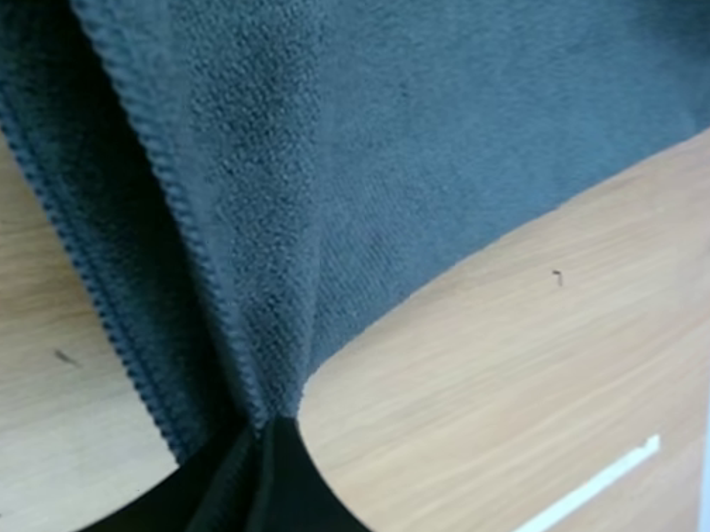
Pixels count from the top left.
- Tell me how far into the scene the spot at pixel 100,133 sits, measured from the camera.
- roughly 0.116m
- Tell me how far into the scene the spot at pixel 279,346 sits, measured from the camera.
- roughly 0.132m
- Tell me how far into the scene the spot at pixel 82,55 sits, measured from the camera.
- roughly 0.114m
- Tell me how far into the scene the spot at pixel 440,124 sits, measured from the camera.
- roughly 0.186m
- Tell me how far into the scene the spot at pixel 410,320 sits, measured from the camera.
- roughly 0.204m
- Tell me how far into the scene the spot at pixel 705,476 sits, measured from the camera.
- roughly 0.368m
